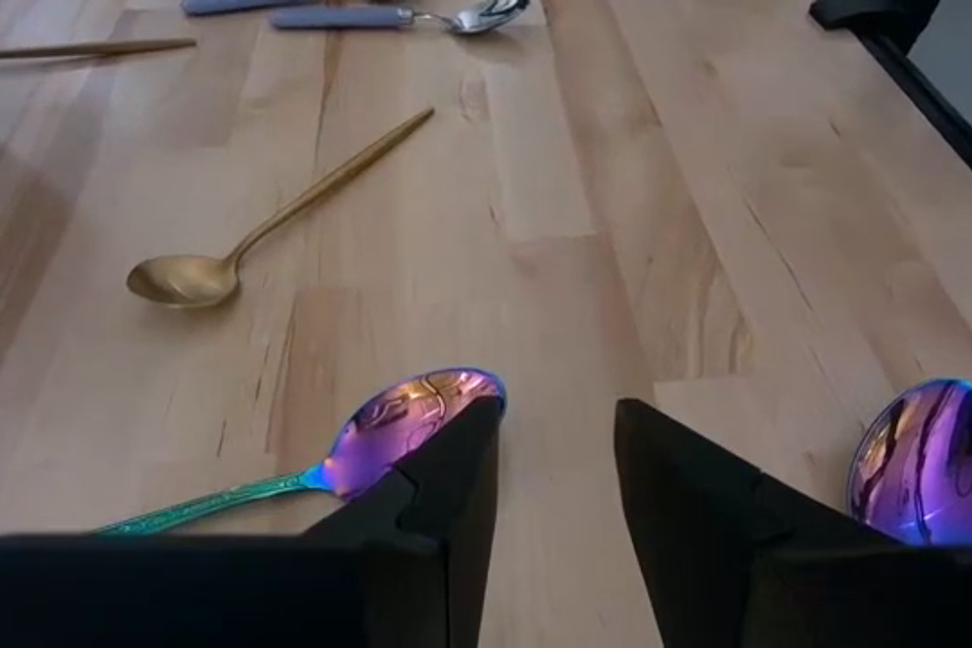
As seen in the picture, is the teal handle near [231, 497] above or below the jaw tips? Below
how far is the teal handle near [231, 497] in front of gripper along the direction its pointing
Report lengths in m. 0.063 m
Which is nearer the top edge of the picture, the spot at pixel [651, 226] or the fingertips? The spot at pixel [651, 226]
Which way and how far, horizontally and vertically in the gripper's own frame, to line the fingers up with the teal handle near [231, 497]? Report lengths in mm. Left by 103 mm, then down by 61 mm
